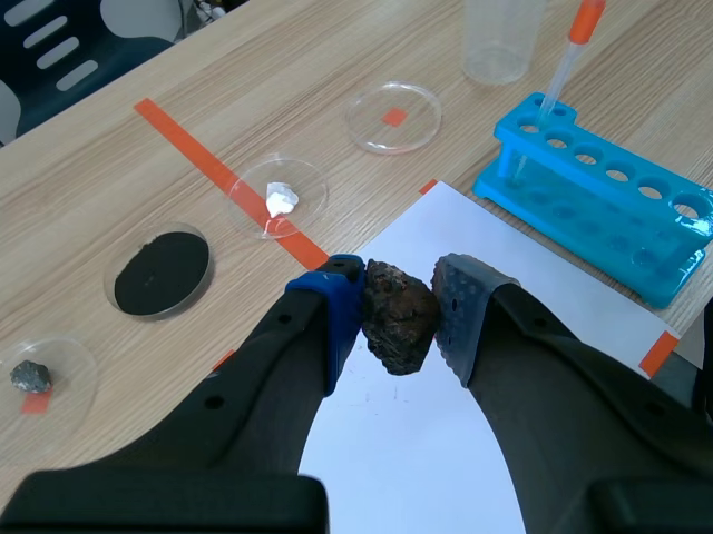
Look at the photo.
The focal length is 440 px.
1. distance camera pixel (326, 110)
44.0 centimetres
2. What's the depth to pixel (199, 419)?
7.2 centimetres
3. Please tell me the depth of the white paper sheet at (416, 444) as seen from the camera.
27.3 centimetres
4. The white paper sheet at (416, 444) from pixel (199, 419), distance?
22.5 centimetres
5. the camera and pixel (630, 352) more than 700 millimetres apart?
no
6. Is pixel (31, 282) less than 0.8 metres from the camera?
yes
